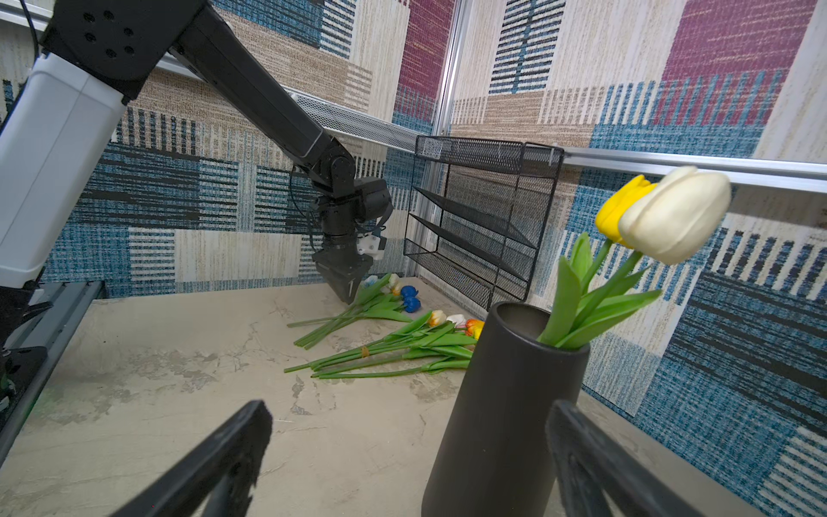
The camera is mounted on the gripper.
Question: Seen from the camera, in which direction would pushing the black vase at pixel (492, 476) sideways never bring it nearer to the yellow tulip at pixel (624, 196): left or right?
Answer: left

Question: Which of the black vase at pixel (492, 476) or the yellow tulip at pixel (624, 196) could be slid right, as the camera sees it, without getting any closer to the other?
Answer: the yellow tulip

